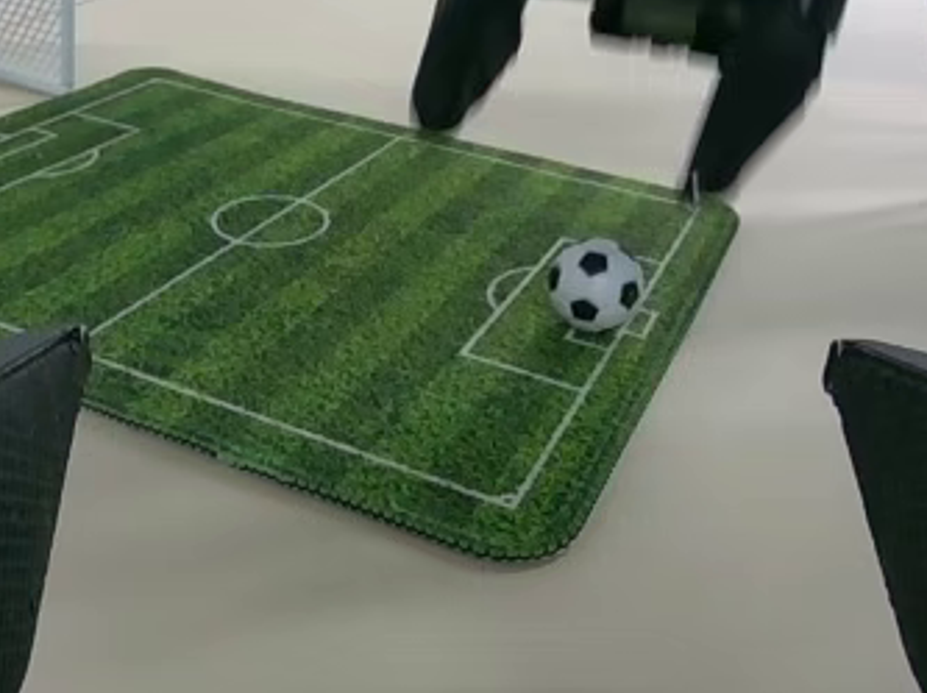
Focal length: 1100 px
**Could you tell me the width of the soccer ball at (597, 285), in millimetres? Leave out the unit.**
24

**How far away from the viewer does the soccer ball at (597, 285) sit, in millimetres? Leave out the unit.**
266

